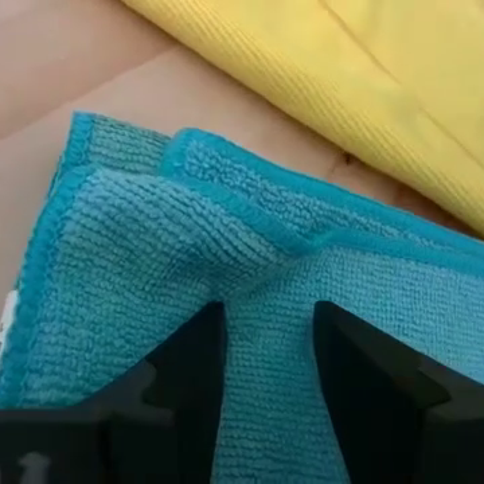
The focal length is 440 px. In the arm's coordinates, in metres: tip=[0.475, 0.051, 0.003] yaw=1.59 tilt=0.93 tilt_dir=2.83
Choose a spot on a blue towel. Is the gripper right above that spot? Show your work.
Blue towel: pixel (261, 283)
Where the gripper would land: (264, 322)
Gap right in the image ≈ -0.002 m
Gap up in the image ≈ 0.009 m
Image right, in the arm's axes = (cos(yaw), sin(yaw)) = (cos(1.59), sin(1.59)) = (-0.019, 1.000)
Image up, in the arm's axes = (-sin(yaw), cos(yaw)) = (-1.000, -0.019)
Move = gap right * image right + gap up * image up = -0.002 * (-0.019, 1.000) + 0.009 * (-1.000, -0.019) = (-0.009, -0.002) m
Target = tip + move = (0.475, 0.051) + (-0.009, -0.002) = (0.466, 0.049) m
Distance to move = sqrt((-0.009)^2 + (-0.002)^2) = 0.009 m
Lined up (within 0.02 m)? 0.009 < 0.02, so yes
